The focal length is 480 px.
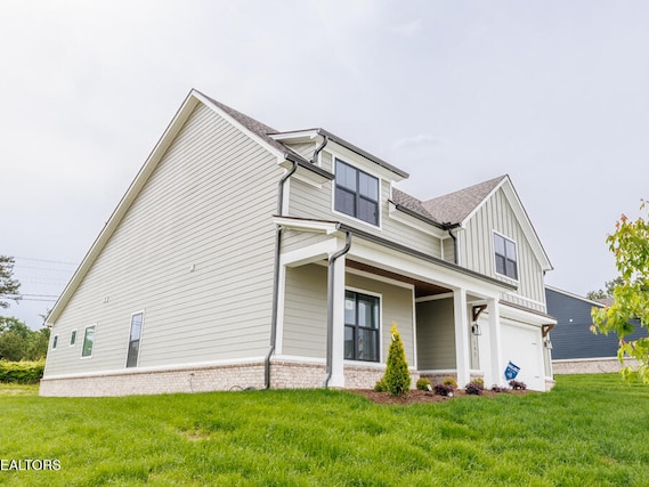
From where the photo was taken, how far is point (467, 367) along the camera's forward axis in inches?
443

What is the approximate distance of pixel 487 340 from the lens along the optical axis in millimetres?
13860

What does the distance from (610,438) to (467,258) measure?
8067mm

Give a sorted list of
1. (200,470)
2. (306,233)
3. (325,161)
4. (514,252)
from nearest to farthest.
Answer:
(200,470) < (306,233) < (325,161) < (514,252)

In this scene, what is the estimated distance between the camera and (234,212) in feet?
37.7

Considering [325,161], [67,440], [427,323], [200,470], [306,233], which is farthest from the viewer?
[427,323]

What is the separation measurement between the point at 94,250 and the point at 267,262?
400 inches

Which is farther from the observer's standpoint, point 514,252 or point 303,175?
point 514,252

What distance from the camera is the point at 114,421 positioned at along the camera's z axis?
6.51 metres

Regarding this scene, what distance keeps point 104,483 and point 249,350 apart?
17.5ft

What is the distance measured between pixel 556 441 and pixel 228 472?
439 centimetres

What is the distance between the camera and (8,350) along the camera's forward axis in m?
36.0

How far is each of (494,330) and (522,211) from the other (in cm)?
690

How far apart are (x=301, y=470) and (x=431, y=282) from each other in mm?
6985

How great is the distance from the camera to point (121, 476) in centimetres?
450

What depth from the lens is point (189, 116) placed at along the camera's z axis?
14131mm

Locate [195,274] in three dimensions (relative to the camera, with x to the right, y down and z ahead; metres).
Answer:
(-3.24, 0.77, 12.15)

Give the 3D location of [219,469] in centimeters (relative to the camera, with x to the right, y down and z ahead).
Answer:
(-100, 216, 463)

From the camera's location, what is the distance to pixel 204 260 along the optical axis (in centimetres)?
1199

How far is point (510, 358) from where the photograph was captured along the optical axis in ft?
49.9

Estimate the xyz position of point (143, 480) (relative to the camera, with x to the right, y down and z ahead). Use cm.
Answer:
(-166, 217, 443)

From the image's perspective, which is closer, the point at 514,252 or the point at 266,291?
the point at 266,291
